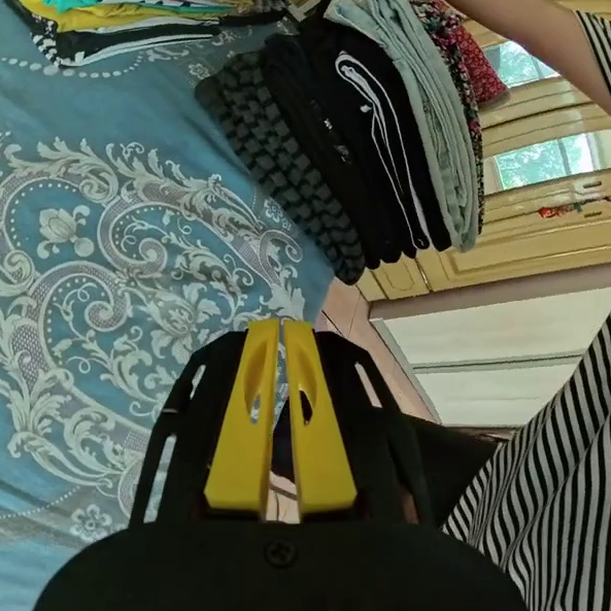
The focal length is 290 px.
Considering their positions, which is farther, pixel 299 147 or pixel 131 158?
pixel 299 147

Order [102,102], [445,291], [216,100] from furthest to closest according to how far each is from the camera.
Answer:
1. [445,291]
2. [216,100]
3. [102,102]

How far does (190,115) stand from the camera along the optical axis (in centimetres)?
39.5

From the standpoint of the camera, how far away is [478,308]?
169.6 cm

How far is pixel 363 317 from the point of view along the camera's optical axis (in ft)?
6.956

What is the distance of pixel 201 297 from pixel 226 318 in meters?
0.047

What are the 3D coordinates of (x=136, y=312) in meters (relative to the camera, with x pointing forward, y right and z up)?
(0.298, -0.193, -0.005)

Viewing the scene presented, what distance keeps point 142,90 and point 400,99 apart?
0.379 meters

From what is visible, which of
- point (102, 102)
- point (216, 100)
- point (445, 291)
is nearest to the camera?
point (102, 102)

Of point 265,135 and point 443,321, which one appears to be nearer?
point 265,135

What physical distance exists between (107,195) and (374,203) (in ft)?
1.389

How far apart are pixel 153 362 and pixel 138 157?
27.3cm

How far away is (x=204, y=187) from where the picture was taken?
1.317 ft

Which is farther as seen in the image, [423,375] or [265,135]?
[423,375]

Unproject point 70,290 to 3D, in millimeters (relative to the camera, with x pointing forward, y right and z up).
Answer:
(244, -247, 23)

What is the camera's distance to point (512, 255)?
4.717 feet

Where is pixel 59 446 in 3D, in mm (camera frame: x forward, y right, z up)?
(202, -248, -137)

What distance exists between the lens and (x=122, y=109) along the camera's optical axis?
0.308m

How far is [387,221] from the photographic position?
0.534m

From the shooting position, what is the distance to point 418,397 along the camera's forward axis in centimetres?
289.4

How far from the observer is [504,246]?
4.641 feet

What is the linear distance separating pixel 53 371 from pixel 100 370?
52mm

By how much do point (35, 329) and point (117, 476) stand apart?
0.597ft
